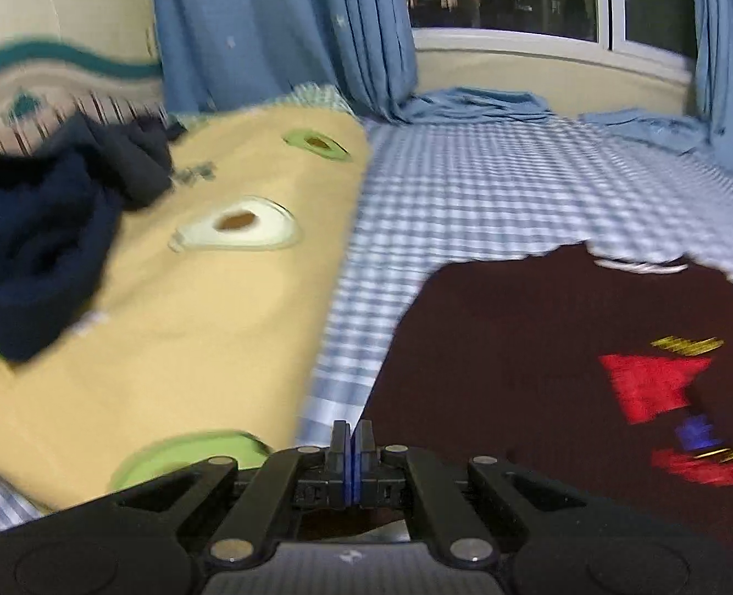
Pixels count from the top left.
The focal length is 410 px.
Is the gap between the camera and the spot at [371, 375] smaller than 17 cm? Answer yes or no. no
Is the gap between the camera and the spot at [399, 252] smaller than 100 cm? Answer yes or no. yes
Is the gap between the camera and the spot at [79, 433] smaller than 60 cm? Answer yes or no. yes
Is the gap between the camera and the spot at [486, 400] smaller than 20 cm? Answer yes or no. no
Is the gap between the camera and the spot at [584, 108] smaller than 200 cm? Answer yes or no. yes
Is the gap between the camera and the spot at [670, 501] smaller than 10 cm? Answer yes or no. no
